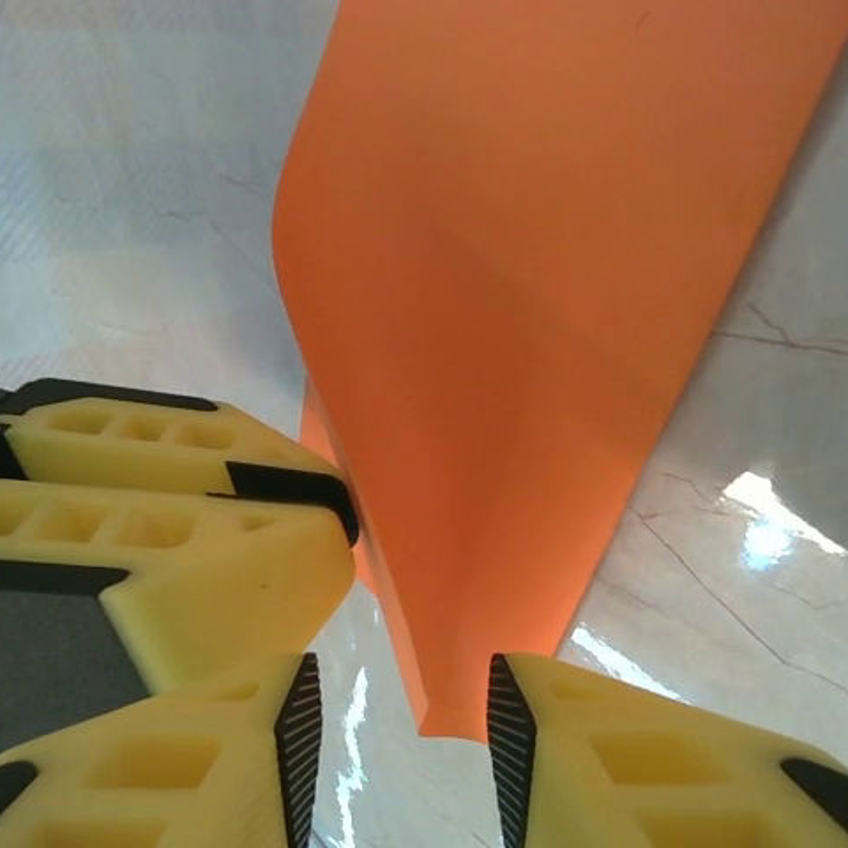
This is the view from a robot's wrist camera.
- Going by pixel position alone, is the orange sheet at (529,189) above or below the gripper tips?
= above
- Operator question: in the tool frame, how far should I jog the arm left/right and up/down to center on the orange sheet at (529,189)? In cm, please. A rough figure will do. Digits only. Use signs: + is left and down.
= (-2, -6)
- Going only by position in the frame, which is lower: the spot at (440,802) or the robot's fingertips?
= the spot at (440,802)
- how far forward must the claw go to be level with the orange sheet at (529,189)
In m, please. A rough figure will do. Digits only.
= 0.06
